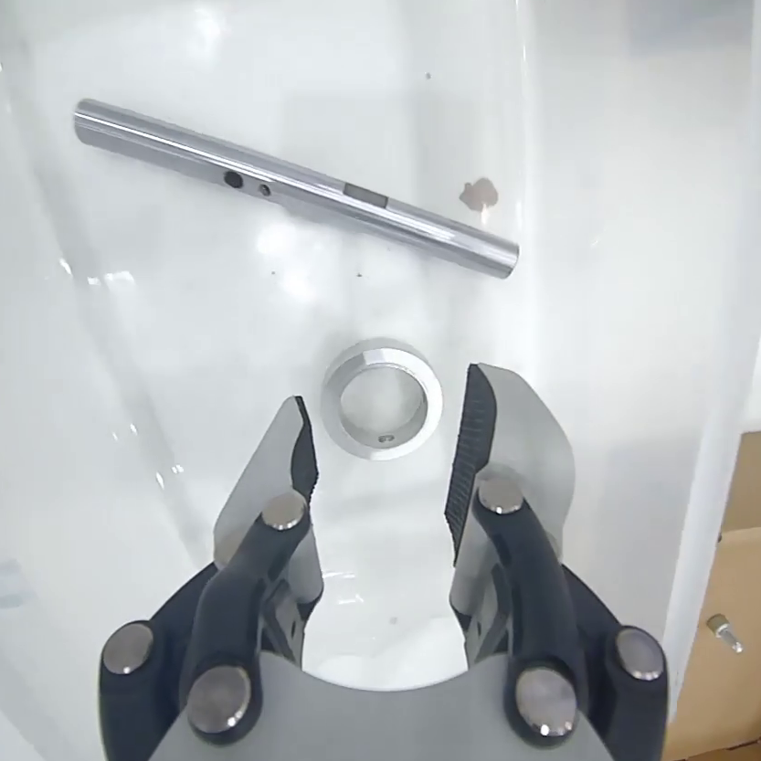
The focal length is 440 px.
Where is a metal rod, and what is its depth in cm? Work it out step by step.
Pixel: (103, 126)
Opposite edges: (74, 115), (516, 259)
Size in pixels = sqrt((516 - 74)**2 + (259 - 115)**2) = 465 px
True size ~ 16.1 cm
Distance from the camera = focal length * true size / size in pixels = 440 * 16.1 / 465 = 15.2 cm
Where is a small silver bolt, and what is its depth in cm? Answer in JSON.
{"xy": [127, 649], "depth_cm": 6.7}
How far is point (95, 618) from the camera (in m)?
0.226
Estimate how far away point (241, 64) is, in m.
0.145
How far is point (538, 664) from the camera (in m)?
0.061
